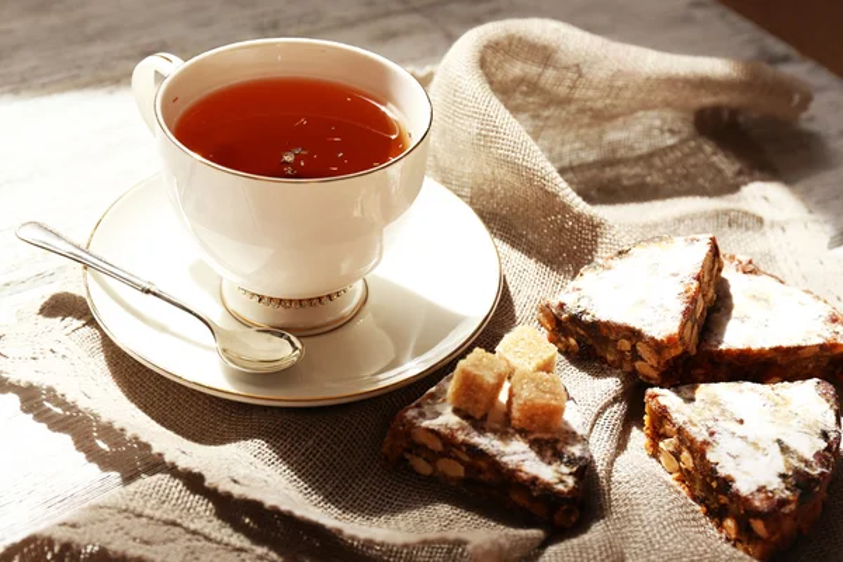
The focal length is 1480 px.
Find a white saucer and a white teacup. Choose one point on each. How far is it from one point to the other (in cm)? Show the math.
White saucer: pixel (337, 361), depth ≈ 50.5 cm
White teacup: pixel (287, 217), depth ≈ 47.5 cm
Difference across the image ≈ 5.0 cm
Depth difference = 50.5 − 47.5 = 3.0 cm
Total distance = √(difference across the image² + depth difference²) = √(5.0² + 3.0²) = 5.8 cm
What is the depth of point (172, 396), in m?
0.50
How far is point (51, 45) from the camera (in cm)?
69.5
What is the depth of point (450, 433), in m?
0.47
